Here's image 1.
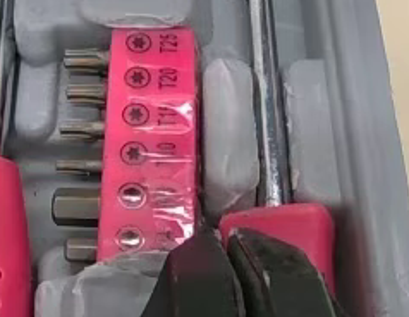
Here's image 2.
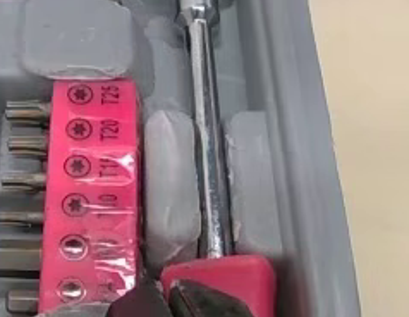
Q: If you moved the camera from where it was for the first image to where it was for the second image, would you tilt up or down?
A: up
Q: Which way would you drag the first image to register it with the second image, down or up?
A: down
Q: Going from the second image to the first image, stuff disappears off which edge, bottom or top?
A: top
